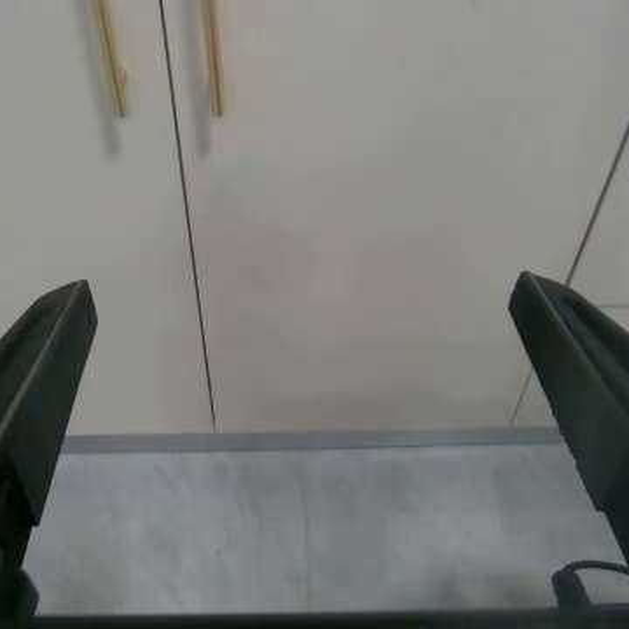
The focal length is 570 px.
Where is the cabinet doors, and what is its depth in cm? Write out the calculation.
Position in the image: (318, 210)
Edges: (194, 215), (587, 215)
Apparent size = 587 - 194 = 393 px
True size ≈ 38.7 cm
Distance from the camera = focal length × true size / apparent size = 570 × 38.7 / 393 = 56.1 cm
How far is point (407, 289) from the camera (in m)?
0.613
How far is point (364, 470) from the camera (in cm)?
84.0
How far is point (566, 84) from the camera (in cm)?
47.6
